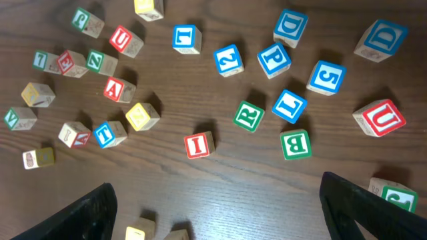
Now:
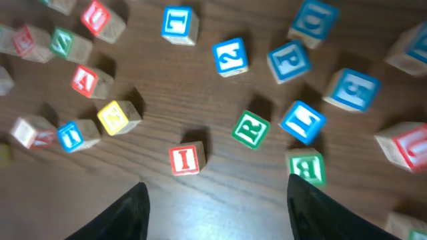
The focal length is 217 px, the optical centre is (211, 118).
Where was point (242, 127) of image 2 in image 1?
[241, 114]
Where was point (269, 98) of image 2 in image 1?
[262, 91]
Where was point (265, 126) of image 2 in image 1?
[259, 112]
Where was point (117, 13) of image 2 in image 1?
[136, 34]
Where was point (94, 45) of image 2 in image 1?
[119, 61]
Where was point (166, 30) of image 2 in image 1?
[176, 43]
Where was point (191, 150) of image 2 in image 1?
[201, 137]
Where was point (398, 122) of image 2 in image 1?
[370, 101]
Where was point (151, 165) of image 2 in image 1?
[170, 154]
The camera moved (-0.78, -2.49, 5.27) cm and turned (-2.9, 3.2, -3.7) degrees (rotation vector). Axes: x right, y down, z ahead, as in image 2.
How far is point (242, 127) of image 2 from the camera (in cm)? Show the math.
Same point in image 1: (241, 114)
Lens distortion: small
Without the rotation = (241, 114) rotated by (2.9, -3.2, 3.7) degrees = (229, 105)
Disparity in y = 105 - 127 = -22 px
Pixels from centre = 105 - 118 = -13 px
Depth = (focal length * move down - pixels from centre * move ahead) / disparity = (217 * (-2.49) - (-13) * 5.27) / (-22) = (-540.33 - (-68.51)) / (-22) = -471.82 / (-22) = 21.4 cm
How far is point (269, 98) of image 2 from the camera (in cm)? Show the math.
Same point in image 1: (262, 91)
Lens distortion: small
Without the rotation = (262, 91) rotated by (2.9, -3.2, 3.7) degrees = (252, 83)
Disparity in x = 252 - 269 = -17 px
Pixels from centre = 252 - 211 = 41 px
Depth = (focal length * move right - pixels from centre * move ahead) / disparity = (217 * (-0.78) - 41 * 5.27) / (-17) = (-169.26 - 216.07) / (-17) = -385.33 / (-17) = 22.7 cm
